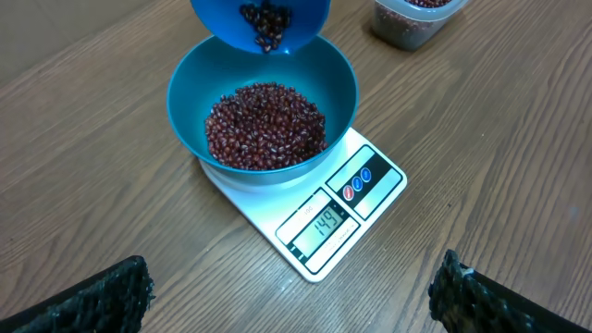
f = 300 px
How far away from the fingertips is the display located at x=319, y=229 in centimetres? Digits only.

20.1

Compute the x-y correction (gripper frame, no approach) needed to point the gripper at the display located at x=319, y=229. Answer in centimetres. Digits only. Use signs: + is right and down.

2.2, 11.2

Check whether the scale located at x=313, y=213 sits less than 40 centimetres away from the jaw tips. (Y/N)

Y

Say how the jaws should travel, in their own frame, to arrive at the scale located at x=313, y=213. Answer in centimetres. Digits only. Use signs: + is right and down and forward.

1.6, 10.0, 17.7

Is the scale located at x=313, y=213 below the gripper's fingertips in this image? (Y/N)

N

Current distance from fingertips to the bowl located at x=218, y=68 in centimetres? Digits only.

26.9

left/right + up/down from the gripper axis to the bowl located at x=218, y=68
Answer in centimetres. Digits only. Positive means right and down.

-8.2, -2.7

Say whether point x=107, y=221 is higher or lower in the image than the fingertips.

higher

